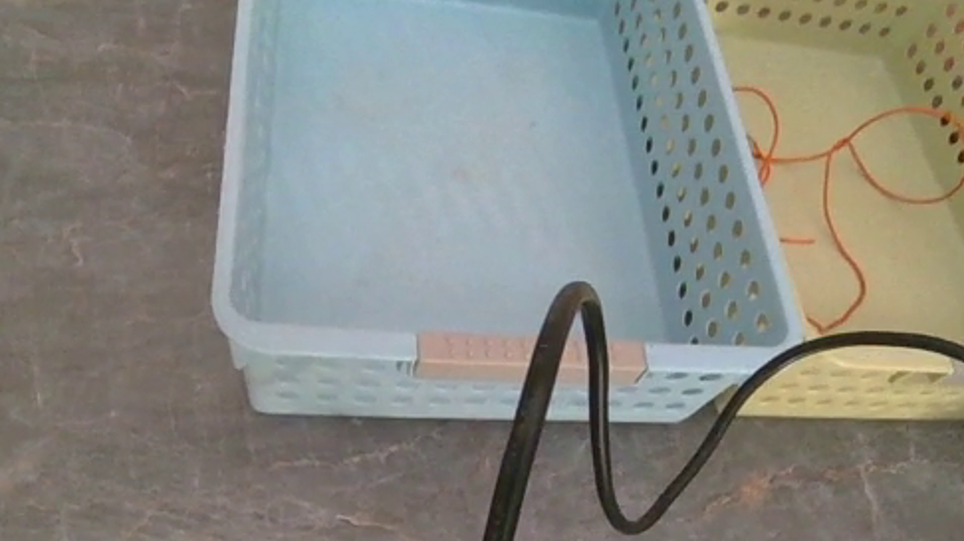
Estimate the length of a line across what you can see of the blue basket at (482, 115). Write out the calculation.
True size ≈ 21.0 cm
Opposite edges: (225, 157), (750, 157)
Size in the image = 750 − 225 = 525 px
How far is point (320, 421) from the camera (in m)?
0.323
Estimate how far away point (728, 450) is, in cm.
35.7
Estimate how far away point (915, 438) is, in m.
0.383
